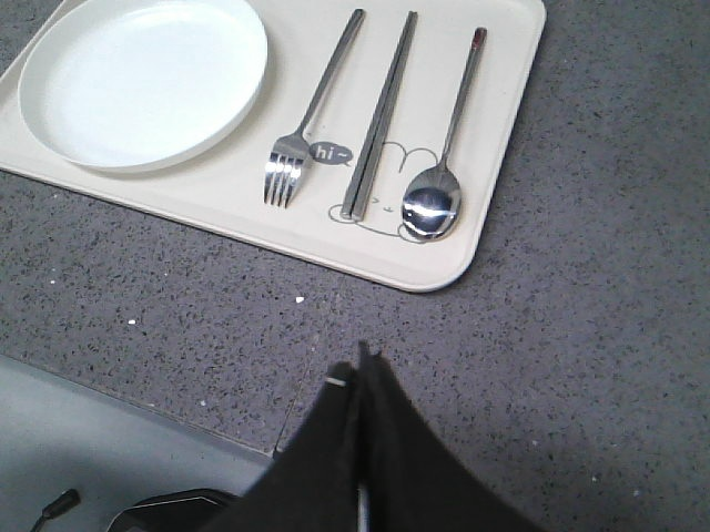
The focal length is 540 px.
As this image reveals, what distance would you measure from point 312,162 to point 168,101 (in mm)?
122

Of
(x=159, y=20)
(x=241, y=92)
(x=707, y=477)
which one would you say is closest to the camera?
(x=707, y=477)

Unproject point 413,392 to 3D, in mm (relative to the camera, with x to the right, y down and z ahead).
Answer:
(34, 77, 300)

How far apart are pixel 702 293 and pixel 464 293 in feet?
0.433

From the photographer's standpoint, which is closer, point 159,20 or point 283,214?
point 283,214

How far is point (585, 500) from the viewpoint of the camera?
27.0 centimetres

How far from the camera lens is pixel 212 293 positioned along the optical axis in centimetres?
33.7

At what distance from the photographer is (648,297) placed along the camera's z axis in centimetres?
31.2

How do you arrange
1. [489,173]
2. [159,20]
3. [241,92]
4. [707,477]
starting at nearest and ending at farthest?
[707,477] → [489,173] → [241,92] → [159,20]

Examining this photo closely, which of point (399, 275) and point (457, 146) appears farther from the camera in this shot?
point (457, 146)

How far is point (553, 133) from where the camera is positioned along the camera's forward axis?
14.49 inches

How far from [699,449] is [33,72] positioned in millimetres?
492

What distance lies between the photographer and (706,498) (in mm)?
266

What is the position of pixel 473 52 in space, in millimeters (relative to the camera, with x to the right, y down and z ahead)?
(89, -146, 401)

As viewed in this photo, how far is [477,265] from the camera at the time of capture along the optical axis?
0.331m

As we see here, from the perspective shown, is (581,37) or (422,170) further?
(581,37)

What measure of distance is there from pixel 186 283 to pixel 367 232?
11.7 centimetres

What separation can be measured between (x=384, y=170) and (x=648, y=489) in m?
0.232

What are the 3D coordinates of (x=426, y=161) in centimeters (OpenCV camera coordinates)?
(5.0, -6.2, 36.5)

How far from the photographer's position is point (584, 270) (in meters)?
0.322

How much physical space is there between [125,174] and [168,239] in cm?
6.2

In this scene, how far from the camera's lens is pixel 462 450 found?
0.933ft

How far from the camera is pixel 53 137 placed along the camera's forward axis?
392 millimetres
